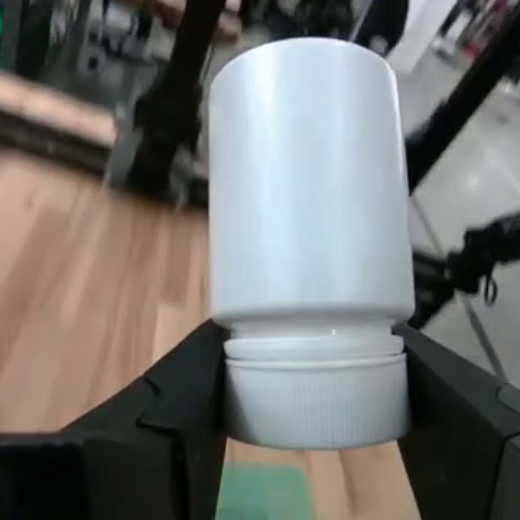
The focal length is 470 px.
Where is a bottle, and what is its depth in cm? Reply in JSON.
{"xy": [312, 266], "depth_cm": 8.6}
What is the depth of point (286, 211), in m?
0.088
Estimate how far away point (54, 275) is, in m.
0.531
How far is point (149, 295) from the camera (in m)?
0.573
